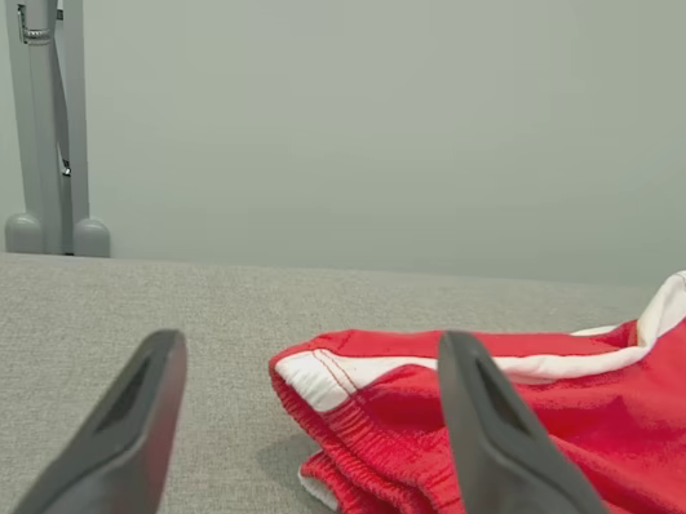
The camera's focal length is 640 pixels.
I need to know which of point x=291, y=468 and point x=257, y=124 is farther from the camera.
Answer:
point x=257, y=124
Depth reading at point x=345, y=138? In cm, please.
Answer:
65.5 centimetres
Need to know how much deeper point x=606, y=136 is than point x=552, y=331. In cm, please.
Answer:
31.0 centimetres
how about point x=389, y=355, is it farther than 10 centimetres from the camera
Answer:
yep
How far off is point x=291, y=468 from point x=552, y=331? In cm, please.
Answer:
20.9 centimetres
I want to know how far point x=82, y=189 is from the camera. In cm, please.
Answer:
63.6 centimetres
